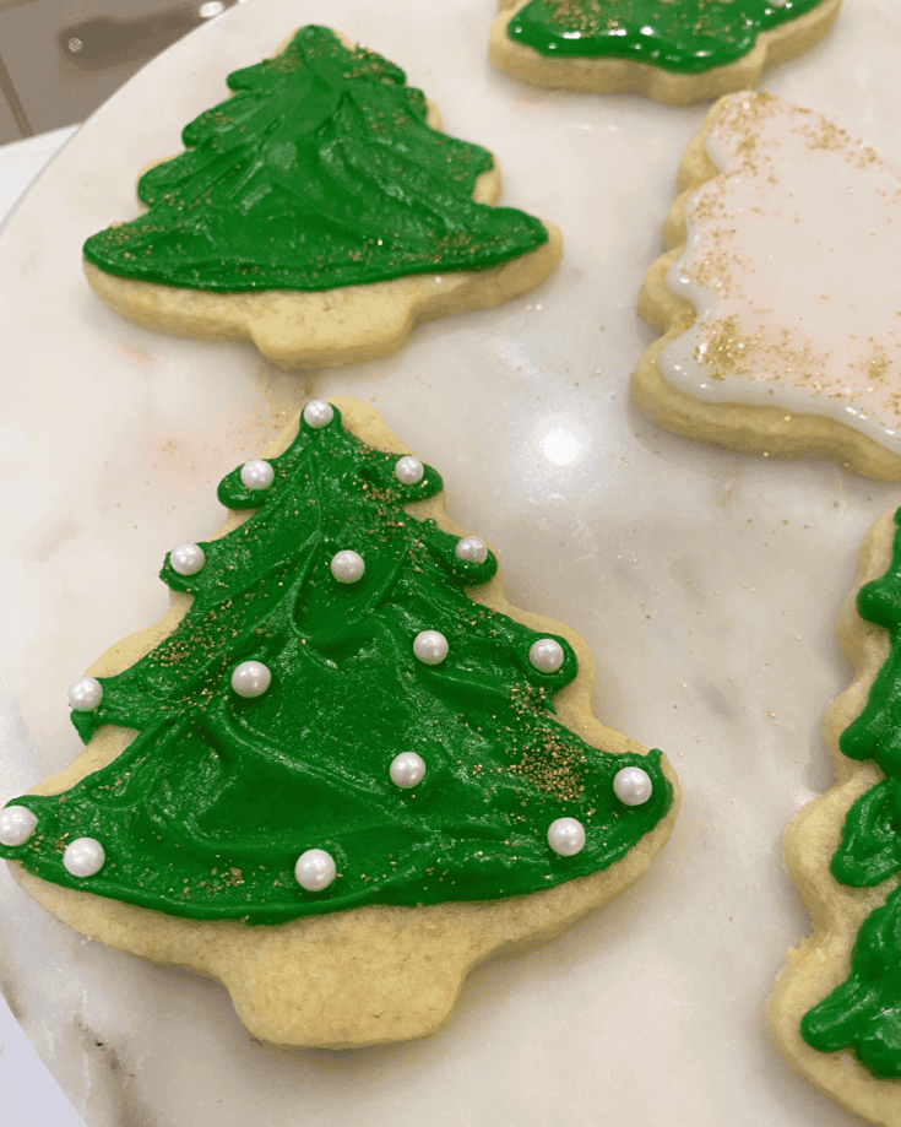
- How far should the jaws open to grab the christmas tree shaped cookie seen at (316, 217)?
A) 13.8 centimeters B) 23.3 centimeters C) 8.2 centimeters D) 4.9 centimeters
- C
